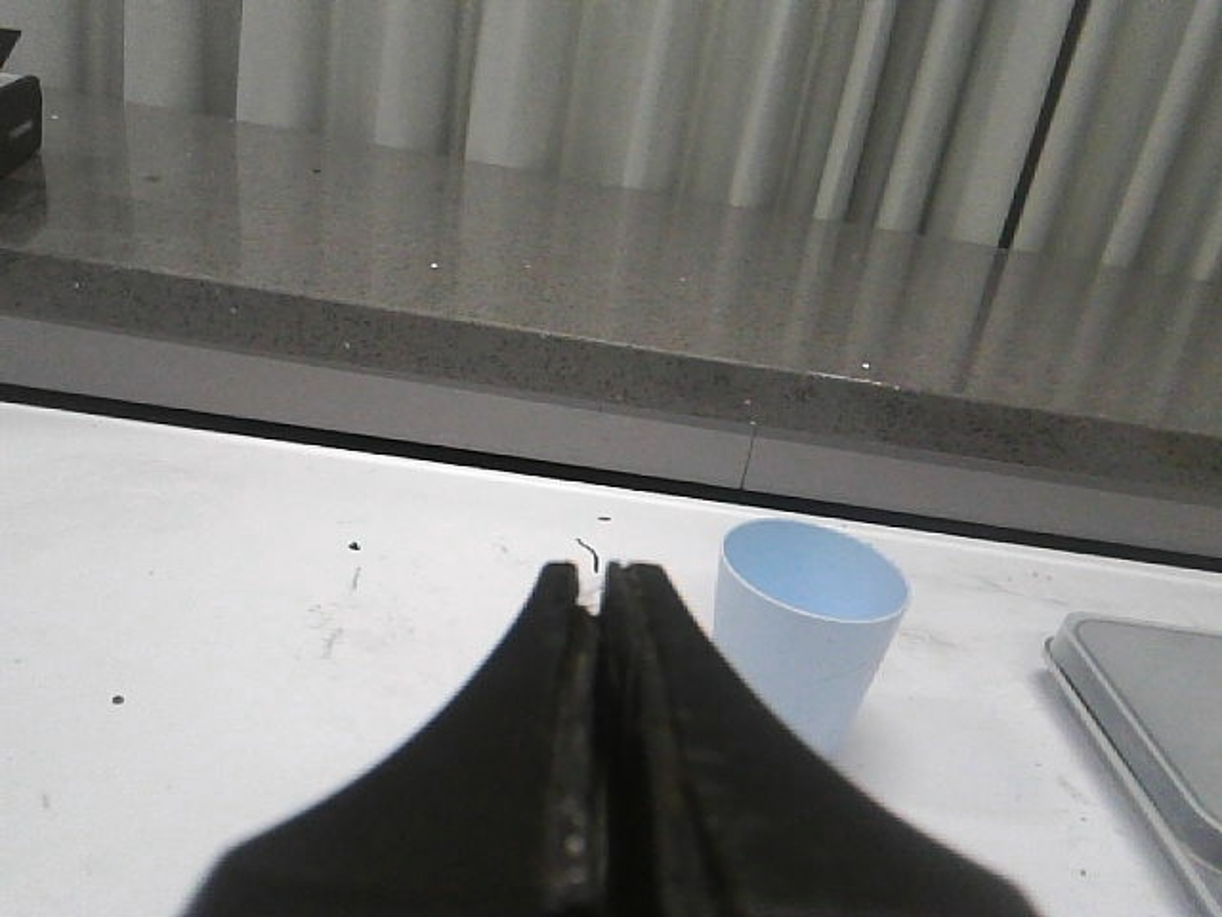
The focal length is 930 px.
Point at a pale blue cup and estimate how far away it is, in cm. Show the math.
Pixel: (825, 644)
Endpoints: (716, 587), (878, 665)
Apparent span = √((878 − 716)² + (665 − 587)²) = 180 px
Actual span ≈ 6.8 cm
Distance = focal length × actual span / apparent span = 930 × 6.8 / 180 = 35.1 cm
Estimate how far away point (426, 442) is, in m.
0.599
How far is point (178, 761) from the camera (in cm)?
34.0
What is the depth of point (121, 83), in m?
1.142
